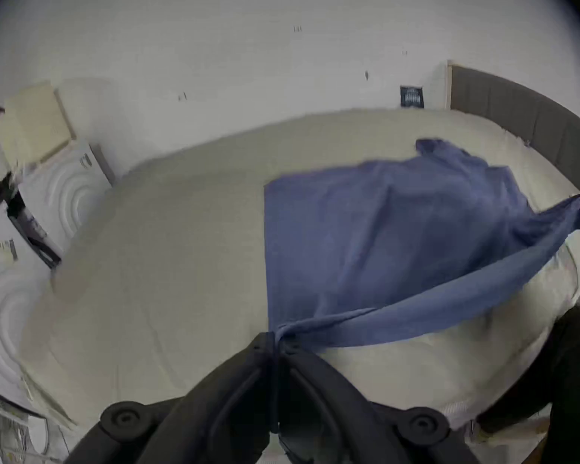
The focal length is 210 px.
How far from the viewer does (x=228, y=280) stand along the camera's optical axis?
294 millimetres

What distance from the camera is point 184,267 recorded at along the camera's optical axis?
0.327 metres

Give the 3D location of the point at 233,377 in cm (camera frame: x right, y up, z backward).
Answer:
(-2.1, -5.4, -6.5)

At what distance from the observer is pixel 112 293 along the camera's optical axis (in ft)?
1.011

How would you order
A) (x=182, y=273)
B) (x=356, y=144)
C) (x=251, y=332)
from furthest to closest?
(x=356, y=144), (x=182, y=273), (x=251, y=332)

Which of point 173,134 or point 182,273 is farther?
point 173,134

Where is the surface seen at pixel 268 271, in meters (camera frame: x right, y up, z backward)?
(-0.029, -0.055, -0.292)

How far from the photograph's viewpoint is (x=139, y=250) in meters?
0.387

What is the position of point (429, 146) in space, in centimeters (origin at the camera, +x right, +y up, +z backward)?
(38.7, 24.0, -47.9)

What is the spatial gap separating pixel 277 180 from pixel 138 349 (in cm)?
41.7

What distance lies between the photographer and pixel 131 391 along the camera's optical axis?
0.169m

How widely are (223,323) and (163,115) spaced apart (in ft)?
3.788

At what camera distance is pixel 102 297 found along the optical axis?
304mm

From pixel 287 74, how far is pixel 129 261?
3.468ft

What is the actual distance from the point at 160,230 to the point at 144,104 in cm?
92.8

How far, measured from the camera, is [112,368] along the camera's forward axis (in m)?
0.195

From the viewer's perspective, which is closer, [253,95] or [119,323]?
[119,323]

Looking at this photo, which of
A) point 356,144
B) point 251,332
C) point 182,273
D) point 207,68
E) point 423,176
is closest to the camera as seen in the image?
point 251,332

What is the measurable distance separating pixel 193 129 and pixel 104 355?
1105mm

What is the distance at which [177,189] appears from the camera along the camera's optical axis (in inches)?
22.14

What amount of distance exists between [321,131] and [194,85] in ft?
2.303

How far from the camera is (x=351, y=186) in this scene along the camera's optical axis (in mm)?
394

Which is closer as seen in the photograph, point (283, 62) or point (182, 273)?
point (182, 273)
